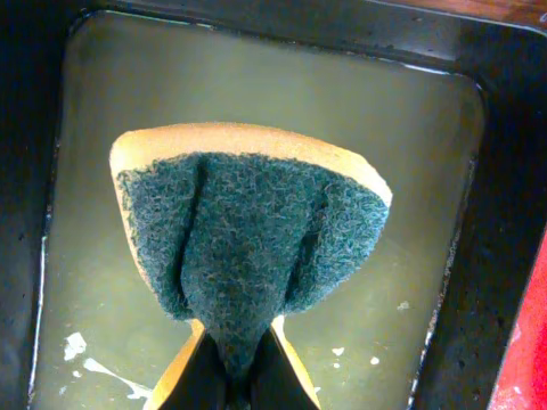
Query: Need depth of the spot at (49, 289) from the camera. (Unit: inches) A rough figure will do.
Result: 6 inches
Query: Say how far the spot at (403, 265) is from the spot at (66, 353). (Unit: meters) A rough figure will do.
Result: 0.16 meters
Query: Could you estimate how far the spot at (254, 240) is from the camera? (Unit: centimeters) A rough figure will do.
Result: 7 centimeters
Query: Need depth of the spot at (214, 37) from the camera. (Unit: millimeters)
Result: 146 millimeters
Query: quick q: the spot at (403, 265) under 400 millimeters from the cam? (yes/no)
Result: yes
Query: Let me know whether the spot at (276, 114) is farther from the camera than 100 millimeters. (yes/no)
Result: yes
